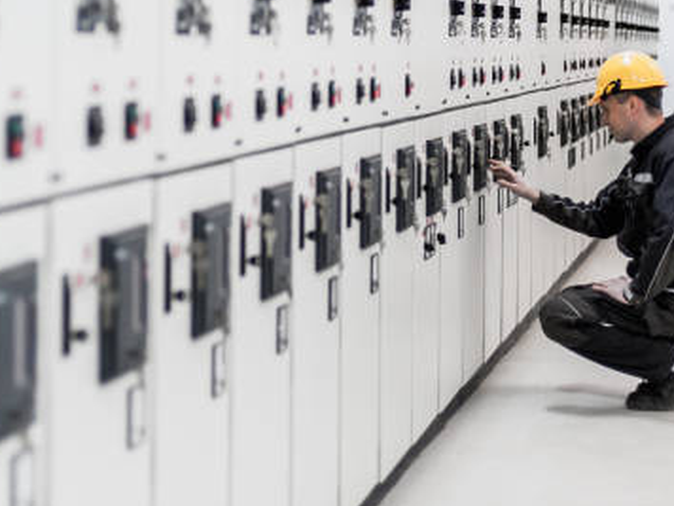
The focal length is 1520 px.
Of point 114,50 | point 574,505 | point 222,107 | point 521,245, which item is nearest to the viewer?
point 114,50

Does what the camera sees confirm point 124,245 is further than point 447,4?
No

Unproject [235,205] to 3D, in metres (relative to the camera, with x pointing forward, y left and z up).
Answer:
(3.59, 0.24, 0.11)

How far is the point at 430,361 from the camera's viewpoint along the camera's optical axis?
19.5 feet

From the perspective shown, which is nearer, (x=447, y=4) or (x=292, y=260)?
(x=292, y=260)

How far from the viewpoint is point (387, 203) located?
5.17 meters

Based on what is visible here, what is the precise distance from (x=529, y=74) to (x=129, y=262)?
551 centimetres

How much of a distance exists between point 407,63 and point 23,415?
10.2 feet

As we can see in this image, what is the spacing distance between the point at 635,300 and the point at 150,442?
3.85 meters

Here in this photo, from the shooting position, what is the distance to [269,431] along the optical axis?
3.94 m

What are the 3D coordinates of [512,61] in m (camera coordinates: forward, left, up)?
(7.61, -0.87, 0.95)

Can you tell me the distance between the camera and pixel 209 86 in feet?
10.9

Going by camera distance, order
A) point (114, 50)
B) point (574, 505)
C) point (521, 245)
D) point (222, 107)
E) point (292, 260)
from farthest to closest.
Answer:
point (521, 245) → point (574, 505) → point (292, 260) → point (222, 107) → point (114, 50)

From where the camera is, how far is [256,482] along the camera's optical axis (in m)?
3.86

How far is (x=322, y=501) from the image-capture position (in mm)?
4487

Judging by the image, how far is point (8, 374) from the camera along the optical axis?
7.95ft

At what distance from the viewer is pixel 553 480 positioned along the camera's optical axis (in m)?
5.66

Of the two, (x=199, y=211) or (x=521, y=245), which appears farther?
(x=521, y=245)

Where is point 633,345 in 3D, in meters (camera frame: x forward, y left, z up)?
(6.69, -1.29, -0.40)

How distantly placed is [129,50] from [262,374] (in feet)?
3.95

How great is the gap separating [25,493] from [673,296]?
14.7 feet

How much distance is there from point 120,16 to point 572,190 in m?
7.51

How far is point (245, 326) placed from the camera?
146 inches
